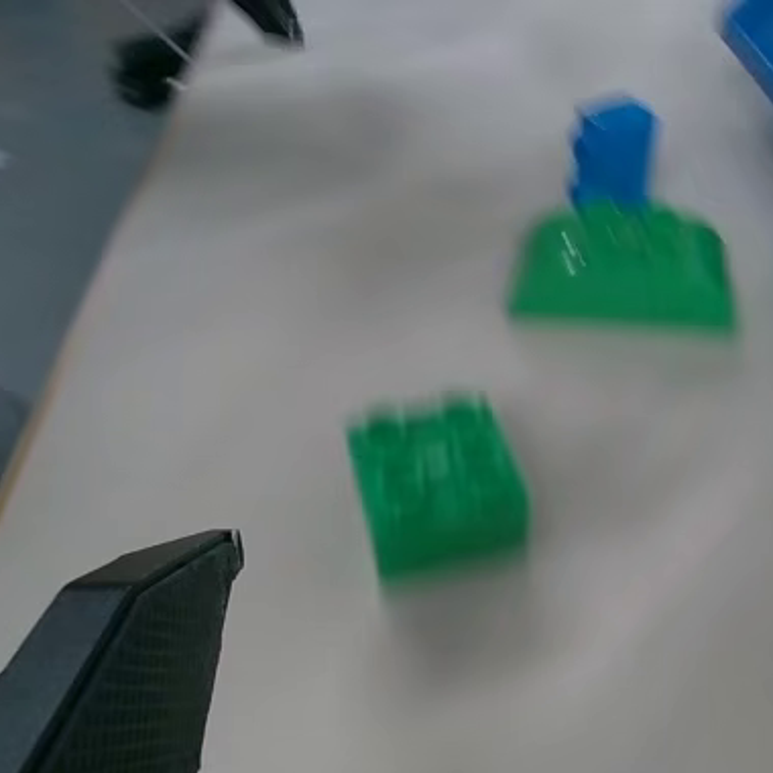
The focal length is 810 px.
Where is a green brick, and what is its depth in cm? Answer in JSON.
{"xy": [444, 499], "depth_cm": 15.9}
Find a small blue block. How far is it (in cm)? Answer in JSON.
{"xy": [617, 131], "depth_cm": 23.8}
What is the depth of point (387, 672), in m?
0.153
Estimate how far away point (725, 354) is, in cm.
21.4
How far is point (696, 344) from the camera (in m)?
0.218
